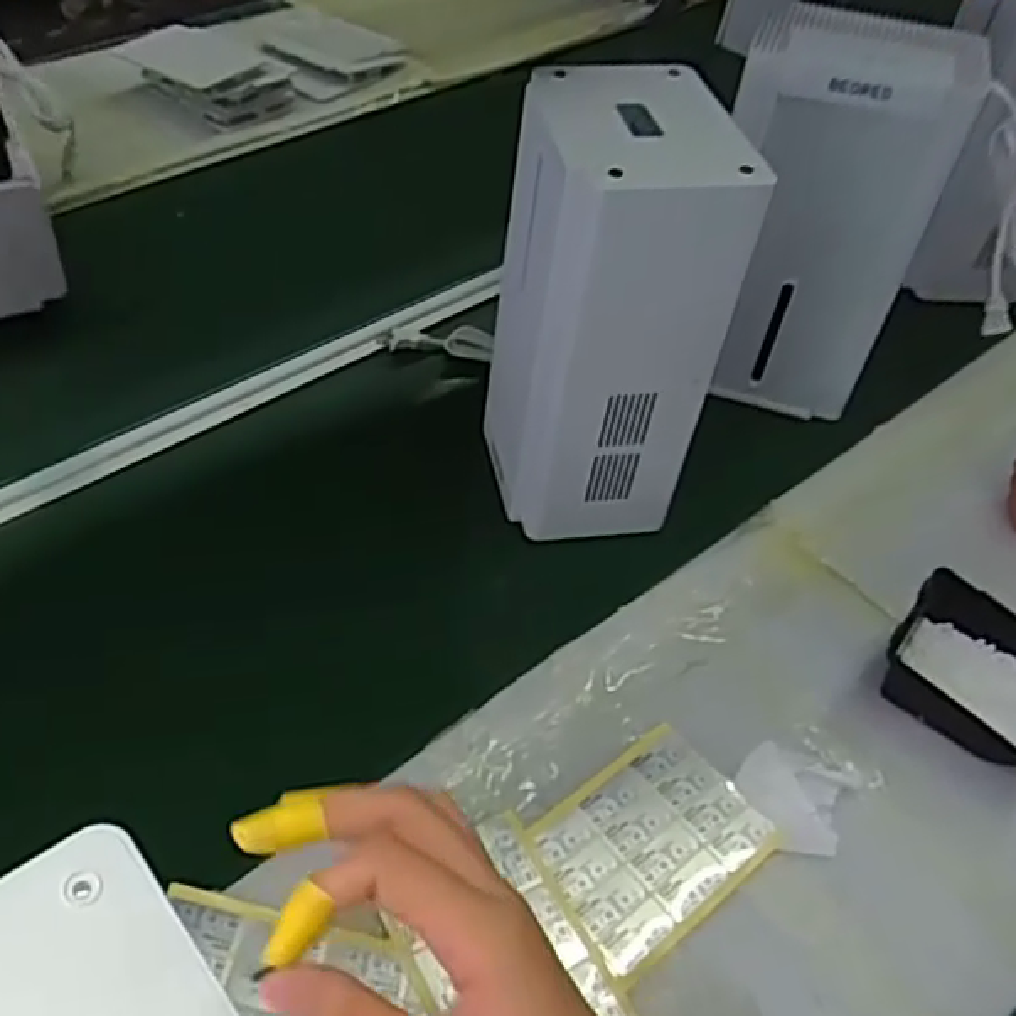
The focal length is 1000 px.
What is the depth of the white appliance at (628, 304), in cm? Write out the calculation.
Opposite edges: (658, 65), (597, 536)
True size ≈ 40.4 cm
Apparent size = √((658 - 597)² + (536 - 65)²) = 475 px
Distance from the camera = focal length × true size / apparent size = 1000 × 40.4 / 475 = 85.1 cm
